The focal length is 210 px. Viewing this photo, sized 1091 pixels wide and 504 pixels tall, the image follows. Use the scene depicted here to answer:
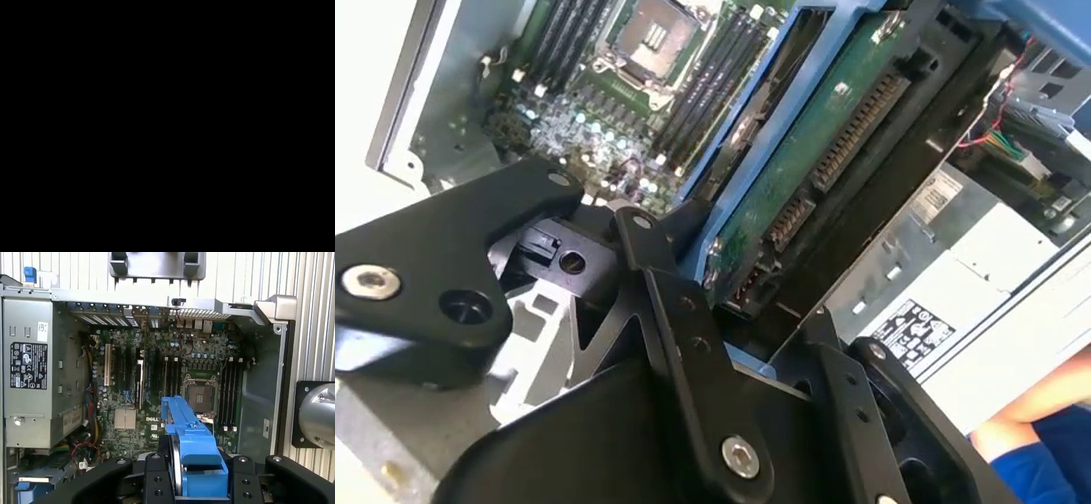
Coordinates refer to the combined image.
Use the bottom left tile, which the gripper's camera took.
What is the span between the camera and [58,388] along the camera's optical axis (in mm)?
311

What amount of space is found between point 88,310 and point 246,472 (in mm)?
315

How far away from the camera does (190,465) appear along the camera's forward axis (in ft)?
0.351

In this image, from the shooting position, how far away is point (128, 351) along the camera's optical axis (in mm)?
437

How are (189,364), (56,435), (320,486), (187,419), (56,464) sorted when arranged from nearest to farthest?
1. (320,486)
2. (187,419)
3. (56,435)
4. (56,464)
5. (189,364)

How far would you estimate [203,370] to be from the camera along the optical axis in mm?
445

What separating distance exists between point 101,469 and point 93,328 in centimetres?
38.3

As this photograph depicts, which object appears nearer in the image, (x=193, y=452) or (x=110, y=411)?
(x=193, y=452)

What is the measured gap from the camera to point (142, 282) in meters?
0.448

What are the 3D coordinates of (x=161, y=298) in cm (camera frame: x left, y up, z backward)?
(0.8, 11.3, -28.3)

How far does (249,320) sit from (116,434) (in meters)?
0.343

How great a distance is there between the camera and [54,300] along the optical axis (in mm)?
277

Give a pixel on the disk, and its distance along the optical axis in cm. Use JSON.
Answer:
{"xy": [190, 435], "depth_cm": 12.0}

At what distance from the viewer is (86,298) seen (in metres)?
0.279

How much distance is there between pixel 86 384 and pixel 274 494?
0.389 m

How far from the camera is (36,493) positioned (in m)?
0.317

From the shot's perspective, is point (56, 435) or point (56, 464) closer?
point (56, 435)

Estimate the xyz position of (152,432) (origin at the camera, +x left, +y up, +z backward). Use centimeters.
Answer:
(3.2, -11.3, -45.4)
